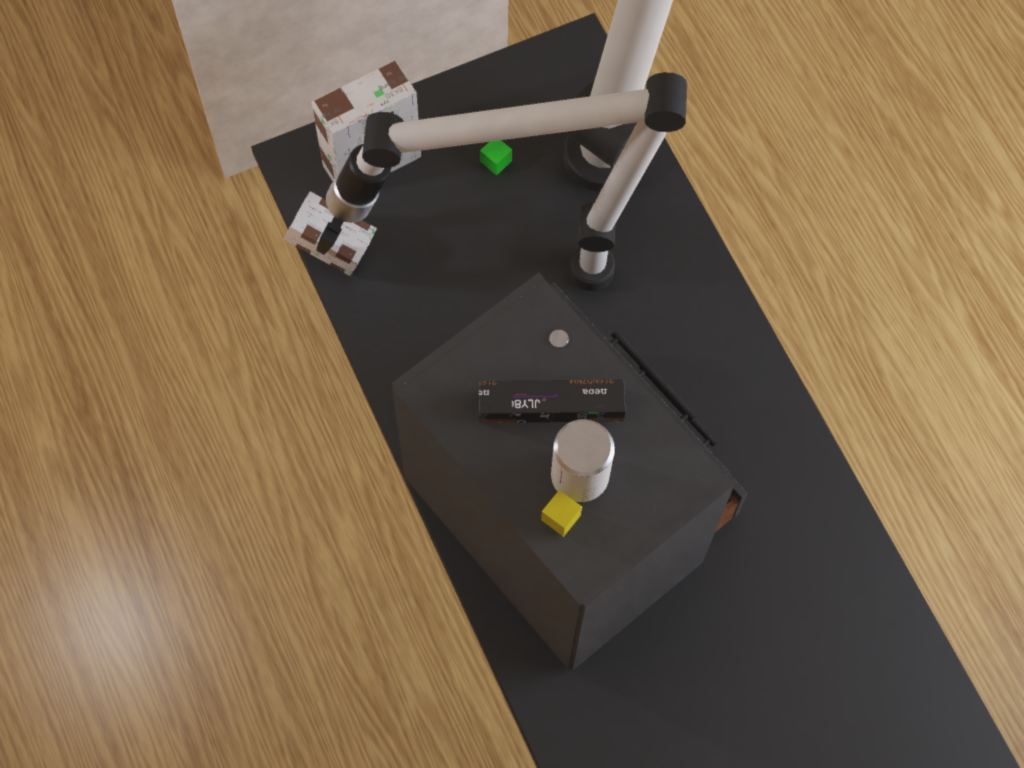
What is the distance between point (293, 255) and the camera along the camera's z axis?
350.9 centimetres

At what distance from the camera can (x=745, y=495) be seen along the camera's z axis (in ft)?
8.134

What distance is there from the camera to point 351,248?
8.654 ft

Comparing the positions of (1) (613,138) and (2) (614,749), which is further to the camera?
(1) (613,138)

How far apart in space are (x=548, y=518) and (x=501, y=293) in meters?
0.627

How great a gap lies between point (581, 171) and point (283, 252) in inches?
37.33

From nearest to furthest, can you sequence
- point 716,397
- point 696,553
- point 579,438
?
point 579,438 < point 696,553 < point 716,397

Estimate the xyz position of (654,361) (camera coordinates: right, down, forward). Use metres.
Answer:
(0.220, -0.035, 2.676)

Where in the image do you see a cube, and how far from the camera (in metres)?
[496, 156], 2.765 metres

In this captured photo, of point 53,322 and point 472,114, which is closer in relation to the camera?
point 472,114

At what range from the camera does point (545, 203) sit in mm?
2776

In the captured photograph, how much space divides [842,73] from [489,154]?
1.212 meters

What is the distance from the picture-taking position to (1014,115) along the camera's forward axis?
3.650 metres

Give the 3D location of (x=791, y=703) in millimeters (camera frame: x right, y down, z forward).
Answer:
(399, 456, 2481)

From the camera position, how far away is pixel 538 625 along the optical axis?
2.471 meters

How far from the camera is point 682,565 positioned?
96.27 inches

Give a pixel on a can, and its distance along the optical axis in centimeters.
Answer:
[582,460], 211.6 centimeters

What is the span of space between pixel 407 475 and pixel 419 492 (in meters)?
0.032

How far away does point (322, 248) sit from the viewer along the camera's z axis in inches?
102.01
